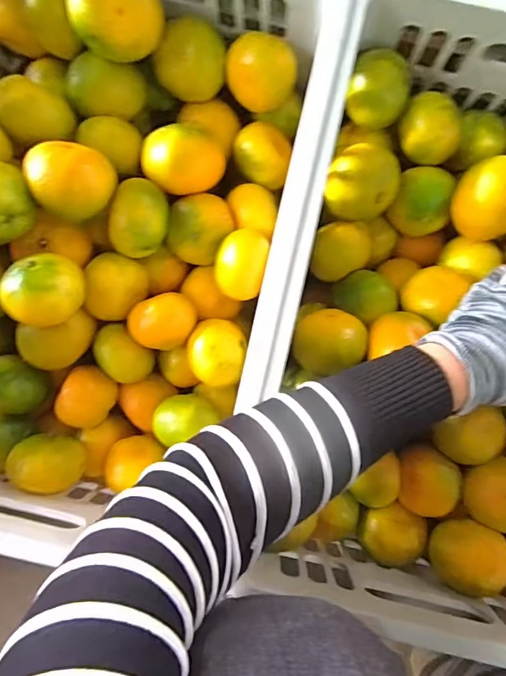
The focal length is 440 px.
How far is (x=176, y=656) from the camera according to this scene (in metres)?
0.161

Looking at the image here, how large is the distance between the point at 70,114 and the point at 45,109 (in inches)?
0.97

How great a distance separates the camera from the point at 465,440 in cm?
37.6

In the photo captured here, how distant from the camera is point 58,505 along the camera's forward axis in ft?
1.309

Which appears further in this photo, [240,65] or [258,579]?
[240,65]

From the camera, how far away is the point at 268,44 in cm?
39.5

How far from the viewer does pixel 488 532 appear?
37.3 cm

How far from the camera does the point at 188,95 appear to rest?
1.384 ft

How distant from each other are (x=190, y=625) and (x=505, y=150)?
48.6 cm

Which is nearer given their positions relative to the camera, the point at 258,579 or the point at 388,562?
the point at 258,579

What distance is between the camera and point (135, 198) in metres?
0.385

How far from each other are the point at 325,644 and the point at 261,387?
17.6 cm

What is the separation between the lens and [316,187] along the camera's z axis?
33.1cm

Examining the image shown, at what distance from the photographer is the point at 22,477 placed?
39.4cm

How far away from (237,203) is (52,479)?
1.017 ft

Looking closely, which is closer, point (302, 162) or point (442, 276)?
point (302, 162)

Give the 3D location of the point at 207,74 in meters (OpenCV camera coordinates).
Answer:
(-0.042, -0.241, 0.409)

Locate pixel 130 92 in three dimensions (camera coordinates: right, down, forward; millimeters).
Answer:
(-114, -229, 419)

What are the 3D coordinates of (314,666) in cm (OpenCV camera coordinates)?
(2.3, 12.2, 15.8)

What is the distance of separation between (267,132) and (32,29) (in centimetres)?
22.9

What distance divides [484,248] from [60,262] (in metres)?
0.393
